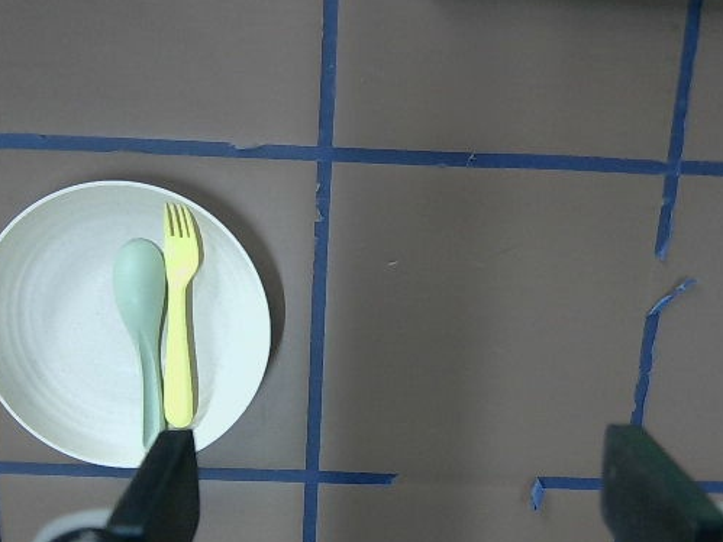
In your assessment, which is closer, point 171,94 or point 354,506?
point 171,94

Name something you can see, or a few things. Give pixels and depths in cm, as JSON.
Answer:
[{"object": "plate", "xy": [49, 329], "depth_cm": 47.1}]

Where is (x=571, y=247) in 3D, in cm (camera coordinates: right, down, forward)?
(14.6, -1.7, 47.3)

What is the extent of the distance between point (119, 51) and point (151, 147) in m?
0.063

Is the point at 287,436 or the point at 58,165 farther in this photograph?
the point at 287,436

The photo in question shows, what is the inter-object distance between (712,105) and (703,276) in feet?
0.384

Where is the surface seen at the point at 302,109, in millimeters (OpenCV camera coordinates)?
(-39, -107, 450)

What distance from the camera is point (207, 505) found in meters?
0.502

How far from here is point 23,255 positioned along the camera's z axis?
0.454m

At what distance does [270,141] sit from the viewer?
1.488 feet

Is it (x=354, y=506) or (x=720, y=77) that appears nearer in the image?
(x=720, y=77)

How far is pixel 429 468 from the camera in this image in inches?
19.70

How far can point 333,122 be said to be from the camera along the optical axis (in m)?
0.452

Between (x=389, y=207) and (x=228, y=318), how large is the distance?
0.136 m

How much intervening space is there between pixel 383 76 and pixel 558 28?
118 mm

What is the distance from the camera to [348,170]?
459mm

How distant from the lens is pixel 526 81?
1.482 ft

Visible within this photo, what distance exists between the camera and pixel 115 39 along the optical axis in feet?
1.436
